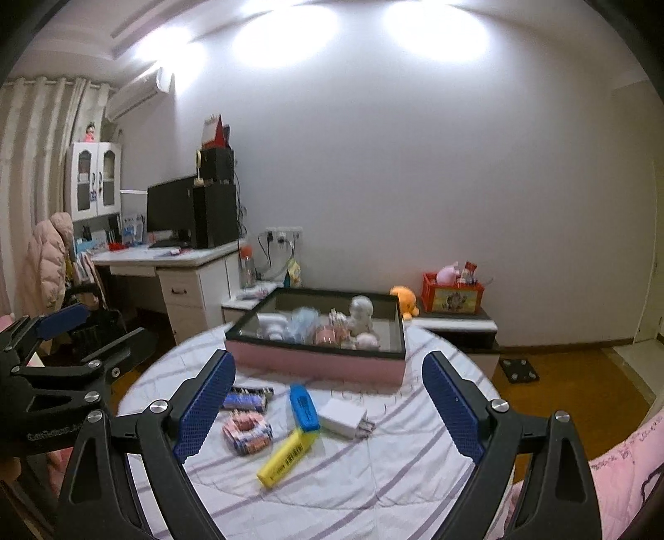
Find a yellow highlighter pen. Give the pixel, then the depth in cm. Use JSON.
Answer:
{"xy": [284, 459], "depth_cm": 20.8}

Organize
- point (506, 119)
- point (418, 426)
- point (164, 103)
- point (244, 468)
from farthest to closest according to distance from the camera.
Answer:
point (164, 103) → point (506, 119) → point (418, 426) → point (244, 468)

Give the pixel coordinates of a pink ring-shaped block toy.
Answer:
(246, 432)

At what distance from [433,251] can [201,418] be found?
148.4 cm

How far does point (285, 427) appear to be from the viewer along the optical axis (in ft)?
0.88

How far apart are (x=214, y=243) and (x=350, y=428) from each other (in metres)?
1.29

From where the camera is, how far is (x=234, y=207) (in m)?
1.42

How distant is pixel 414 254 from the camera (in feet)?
4.63

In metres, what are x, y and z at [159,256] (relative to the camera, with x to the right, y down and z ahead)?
(-0.928, -0.157, 1.199)

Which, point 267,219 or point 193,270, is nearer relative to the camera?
point 193,270

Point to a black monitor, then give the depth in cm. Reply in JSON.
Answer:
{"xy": [170, 212], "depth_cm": 144.7}

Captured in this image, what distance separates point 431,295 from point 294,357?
106.4cm

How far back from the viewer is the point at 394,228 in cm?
138.9

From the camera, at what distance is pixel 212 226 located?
1.27 metres

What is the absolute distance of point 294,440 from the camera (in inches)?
9.02

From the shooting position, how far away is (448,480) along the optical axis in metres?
0.18

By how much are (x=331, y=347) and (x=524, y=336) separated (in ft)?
5.80

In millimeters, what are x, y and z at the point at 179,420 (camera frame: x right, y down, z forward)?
(-46, 42, 62)

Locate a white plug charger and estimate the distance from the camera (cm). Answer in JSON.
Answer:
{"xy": [344, 418], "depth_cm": 26.3}

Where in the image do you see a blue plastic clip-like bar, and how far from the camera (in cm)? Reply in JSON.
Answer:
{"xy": [303, 407], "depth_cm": 27.1}

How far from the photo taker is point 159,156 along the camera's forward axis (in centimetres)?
153.3

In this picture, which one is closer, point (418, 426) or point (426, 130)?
point (418, 426)
